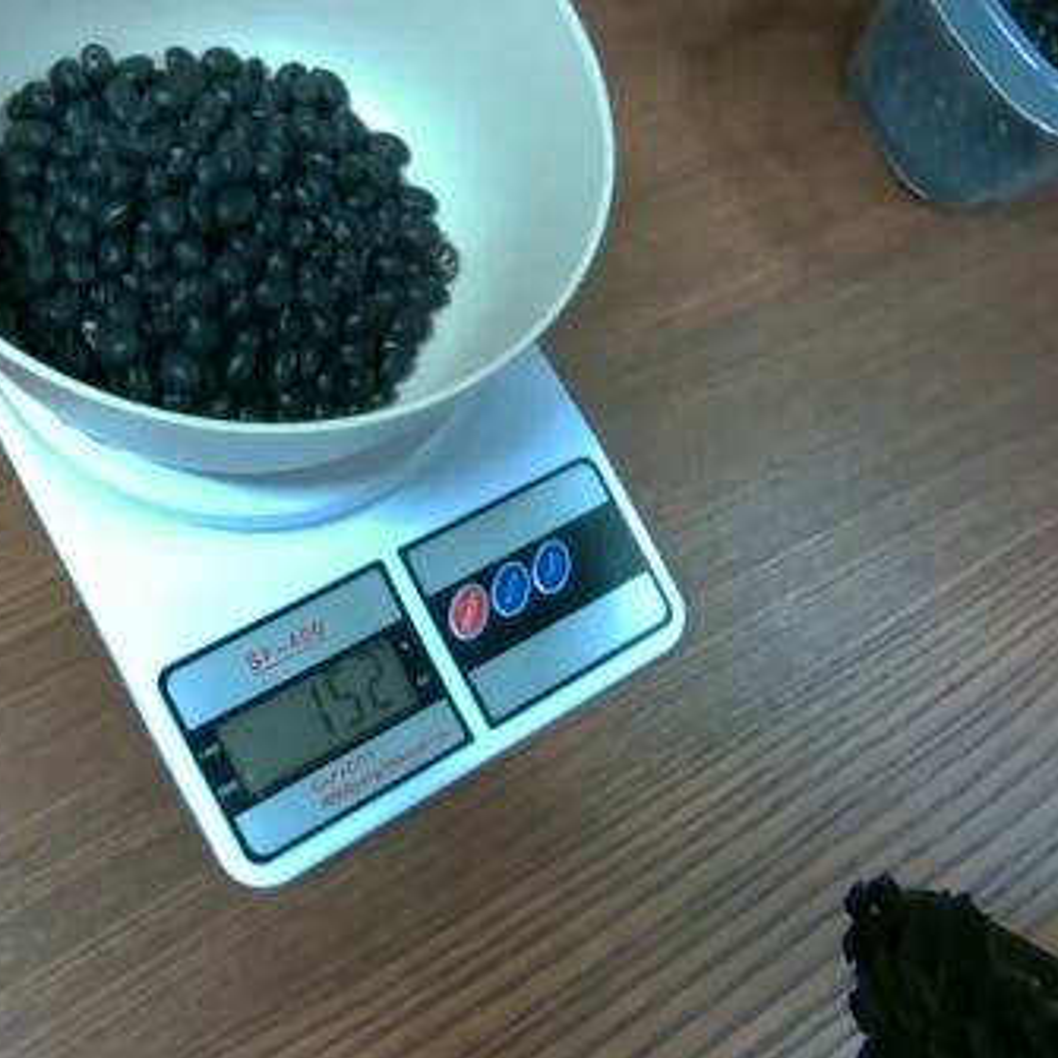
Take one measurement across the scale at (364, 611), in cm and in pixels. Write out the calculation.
Actual size ≈ 14.9 cm
Edges: (98, 628), (557, 383)
Apparent size = sqrt((557 - 98)^2 + (628 - 383)^2) = 520 px
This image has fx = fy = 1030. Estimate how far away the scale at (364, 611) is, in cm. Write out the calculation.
Depth = focal length * actual size / apparent size = 1030 * 14.9 / 520 = 29.5 cm
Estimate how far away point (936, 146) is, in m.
0.368
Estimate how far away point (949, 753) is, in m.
0.326
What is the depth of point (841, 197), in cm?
38.5
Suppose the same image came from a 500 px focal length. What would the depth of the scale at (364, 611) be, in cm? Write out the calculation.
Depth = focal length * actual size / apparent size = 500 * 14.9 / 520 = 14.3 cm
